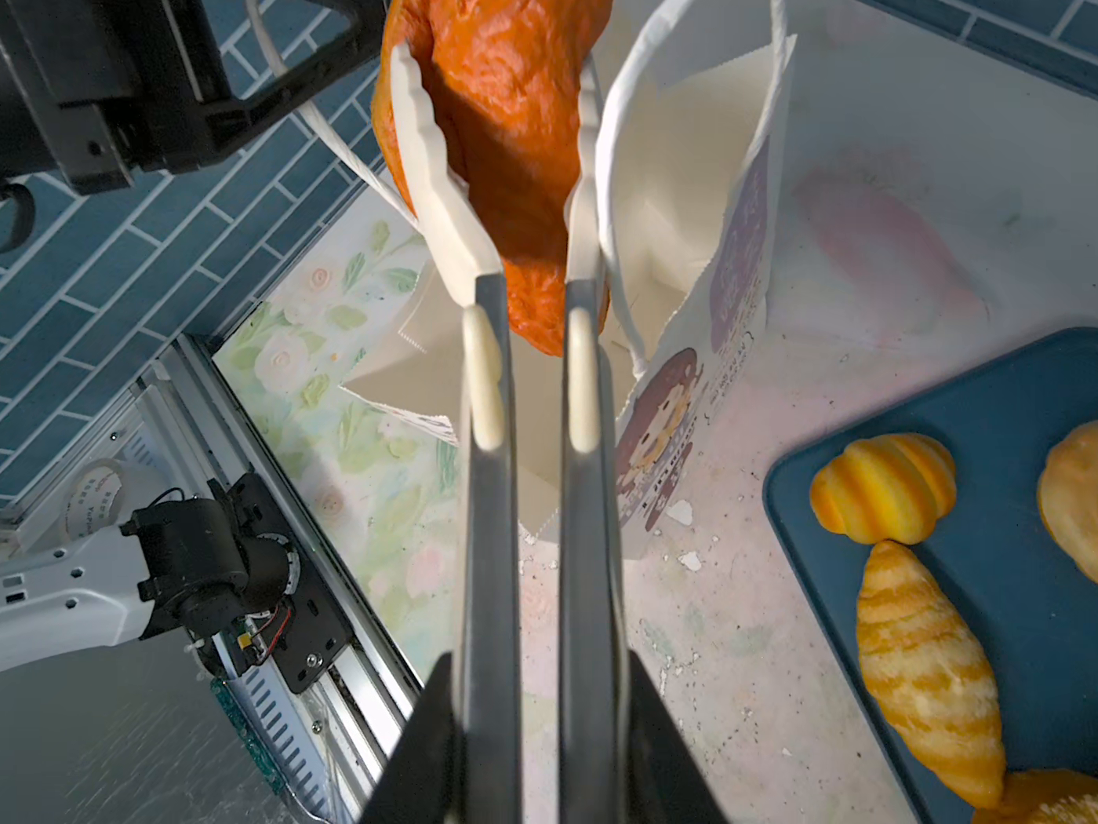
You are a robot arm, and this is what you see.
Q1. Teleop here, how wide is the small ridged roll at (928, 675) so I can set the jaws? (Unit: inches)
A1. roughly 2.7 inches

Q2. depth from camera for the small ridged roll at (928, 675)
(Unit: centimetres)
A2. roughly 31.9 centimetres

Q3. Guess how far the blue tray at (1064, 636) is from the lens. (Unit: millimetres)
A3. roughly 339 millimetres

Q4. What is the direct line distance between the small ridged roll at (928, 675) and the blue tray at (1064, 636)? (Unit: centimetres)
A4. roughly 10.6 centimetres

